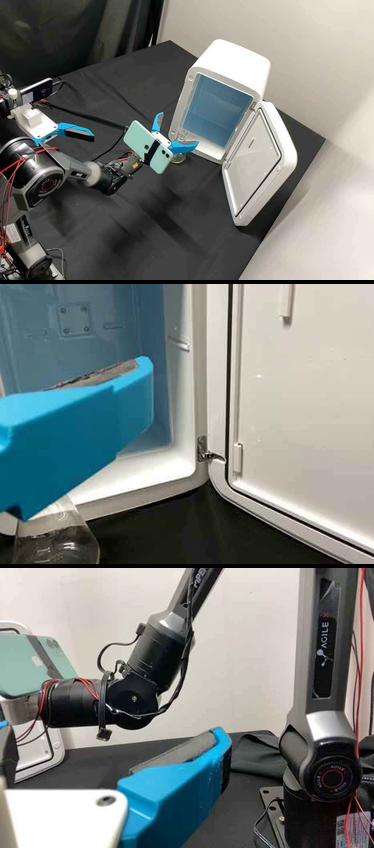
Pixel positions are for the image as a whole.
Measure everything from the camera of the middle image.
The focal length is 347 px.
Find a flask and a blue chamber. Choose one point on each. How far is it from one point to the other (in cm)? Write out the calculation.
Flask: pixel (55, 554), depth ~ 34.7 cm
Blue chamber: pixel (70, 311), depth ~ 53.4 cm
Difference in the image plane ~ 28.9 cm
Depth difference = 53.4 - 34.7 = 18.7 cm
Distance = sqrt(difference in the image plane**2 + depth difference**2) = sqrt(28.9**2 + 18.7**2) = 34.4 cm
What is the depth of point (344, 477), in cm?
32.1
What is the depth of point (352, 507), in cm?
32.4
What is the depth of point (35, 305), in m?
0.513
